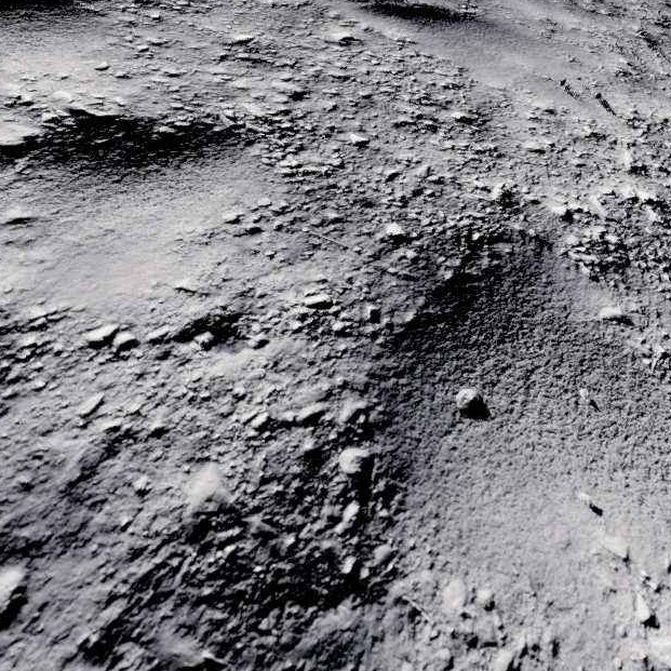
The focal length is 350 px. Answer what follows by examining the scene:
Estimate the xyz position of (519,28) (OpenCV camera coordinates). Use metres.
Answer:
(1.39, -2.32, 2.57)

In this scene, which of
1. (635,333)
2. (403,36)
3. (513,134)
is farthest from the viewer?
(403,36)

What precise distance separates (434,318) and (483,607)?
1.99ft

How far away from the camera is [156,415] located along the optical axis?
2.20ft

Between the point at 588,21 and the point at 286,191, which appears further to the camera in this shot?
the point at 588,21

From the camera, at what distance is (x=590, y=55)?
8.39ft

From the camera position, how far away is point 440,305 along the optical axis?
95 cm

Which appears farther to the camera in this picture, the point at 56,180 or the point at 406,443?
the point at 56,180

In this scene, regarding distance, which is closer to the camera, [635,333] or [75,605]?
[75,605]

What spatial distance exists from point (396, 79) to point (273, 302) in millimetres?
1528

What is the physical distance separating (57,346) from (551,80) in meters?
2.84

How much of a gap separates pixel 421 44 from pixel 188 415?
245 cm

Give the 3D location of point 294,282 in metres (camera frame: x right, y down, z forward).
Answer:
(-0.11, -0.14, 0.90)

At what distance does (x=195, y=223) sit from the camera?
954 mm

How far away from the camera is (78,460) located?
0.61m

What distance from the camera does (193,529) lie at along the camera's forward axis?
586 mm

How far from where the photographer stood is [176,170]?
106 cm

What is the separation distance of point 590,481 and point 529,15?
148 inches

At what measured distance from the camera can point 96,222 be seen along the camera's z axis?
897mm

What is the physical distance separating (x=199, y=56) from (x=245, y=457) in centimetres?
169

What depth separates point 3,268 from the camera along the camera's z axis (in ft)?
2.56

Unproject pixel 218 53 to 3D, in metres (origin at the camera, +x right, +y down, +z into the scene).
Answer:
(-0.51, -1.25, 1.52)

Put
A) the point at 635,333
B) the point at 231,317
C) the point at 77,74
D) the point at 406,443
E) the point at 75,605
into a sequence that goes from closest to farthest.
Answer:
the point at 75,605 → the point at 406,443 → the point at 231,317 → the point at 635,333 → the point at 77,74
